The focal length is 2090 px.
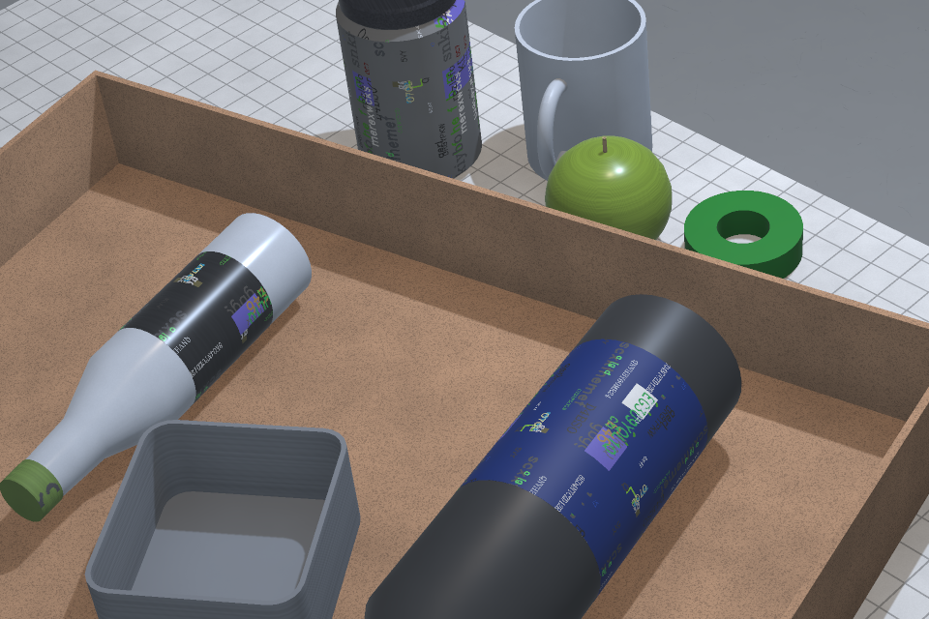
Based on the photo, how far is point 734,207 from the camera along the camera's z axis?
50.42 inches

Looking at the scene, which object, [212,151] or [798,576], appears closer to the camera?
[798,576]

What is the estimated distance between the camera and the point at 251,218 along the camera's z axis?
1250 mm

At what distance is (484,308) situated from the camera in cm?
125.8

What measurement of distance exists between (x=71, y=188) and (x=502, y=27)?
1.703 m

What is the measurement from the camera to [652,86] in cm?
286.6

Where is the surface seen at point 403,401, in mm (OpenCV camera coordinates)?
(-35, 53, 1202)

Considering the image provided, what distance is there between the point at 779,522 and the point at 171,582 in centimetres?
32.3

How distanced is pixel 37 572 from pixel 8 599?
22 millimetres

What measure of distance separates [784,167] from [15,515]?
1.700 metres

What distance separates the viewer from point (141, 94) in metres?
1.347

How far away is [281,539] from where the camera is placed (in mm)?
1126

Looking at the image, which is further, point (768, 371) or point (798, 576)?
point (768, 371)

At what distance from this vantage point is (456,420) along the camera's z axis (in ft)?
3.893

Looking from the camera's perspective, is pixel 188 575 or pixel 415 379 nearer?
pixel 188 575

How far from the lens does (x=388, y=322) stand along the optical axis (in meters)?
1.256

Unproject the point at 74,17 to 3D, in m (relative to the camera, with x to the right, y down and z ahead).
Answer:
(-0.290, -0.218, 1.559)
